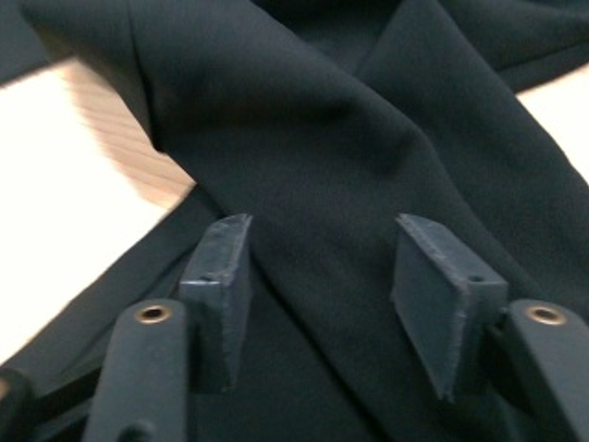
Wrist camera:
Q: I'd like to know how much farther the surface at (560, 50) is than the surface at (438, 374) from where the camera is. Reply in plain English.
A: Behind the surface at (438, 374), at a greater camera distance, sits the surface at (560, 50), by 0.108 metres.
Q: Check: the surface at (254, 129) nearer than 0.11 metres to camera? Write 1 for yes and 0 for no.
A: 0
Q: Is the surface at (267, 385) nearer to the point the photo was taken from than the surface at (510, 382)? Write 1 for yes and 0 for no.
A: 0
Q: What's the camera's distance to the surface at (162, 105)? Reply in plain English.
A: The picture puts the surface at (162, 105) at a depth of 0.160 metres.
Q: Please report the distance between the lens and the surface at (400, 291). Reply in plain English.
A: In camera coordinates, the surface at (400, 291) has a depth of 0.101 metres.
Q: How far does the surface at (560, 50) sit from the surface at (267, 385)? Reply in plain English.
A: The actual distance between the surface at (267, 385) and the surface at (560, 50) is close to 0.197 metres.
